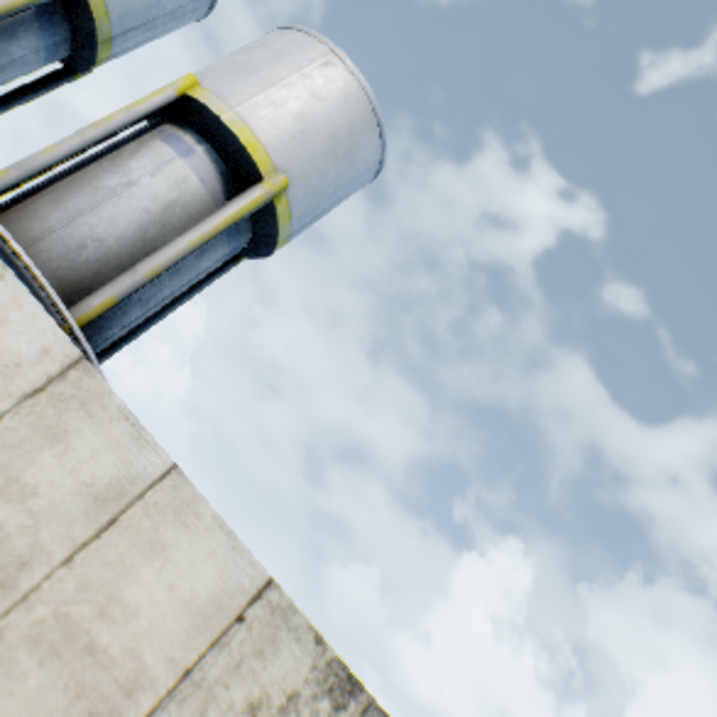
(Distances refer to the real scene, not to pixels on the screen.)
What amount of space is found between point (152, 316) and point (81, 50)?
5.93 metres

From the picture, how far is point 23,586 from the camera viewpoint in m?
6.49

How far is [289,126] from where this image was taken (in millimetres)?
15011

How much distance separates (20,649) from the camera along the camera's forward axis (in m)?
6.39

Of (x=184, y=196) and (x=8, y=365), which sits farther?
(x=184, y=196)

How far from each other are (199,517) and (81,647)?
115cm

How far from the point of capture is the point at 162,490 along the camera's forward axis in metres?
6.95

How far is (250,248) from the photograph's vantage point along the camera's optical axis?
16.5m

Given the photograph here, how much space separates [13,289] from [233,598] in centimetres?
314

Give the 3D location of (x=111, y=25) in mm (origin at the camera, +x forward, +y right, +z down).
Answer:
(15897, -5253, -7088)

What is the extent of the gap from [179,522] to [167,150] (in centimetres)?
947

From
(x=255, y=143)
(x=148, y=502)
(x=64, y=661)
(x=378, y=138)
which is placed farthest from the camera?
(x=378, y=138)

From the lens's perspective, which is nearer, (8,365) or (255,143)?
(8,365)

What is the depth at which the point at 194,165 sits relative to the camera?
47.8ft

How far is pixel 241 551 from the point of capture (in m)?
7.02

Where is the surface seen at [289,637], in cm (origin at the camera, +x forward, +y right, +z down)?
(697, -52, 210)

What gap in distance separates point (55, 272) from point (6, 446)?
24.2 ft

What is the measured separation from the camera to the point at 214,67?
15.5 metres

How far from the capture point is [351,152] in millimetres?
16080

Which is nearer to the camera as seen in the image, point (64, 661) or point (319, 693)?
point (64, 661)

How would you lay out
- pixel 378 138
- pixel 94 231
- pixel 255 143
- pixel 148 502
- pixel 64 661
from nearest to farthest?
pixel 64 661 < pixel 148 502 < pixel 94 231 < pixel 255 143 < pixel 378 138

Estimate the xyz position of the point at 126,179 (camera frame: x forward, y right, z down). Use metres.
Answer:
(14.11, -4.18, -3.33)

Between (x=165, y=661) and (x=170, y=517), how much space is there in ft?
3.30
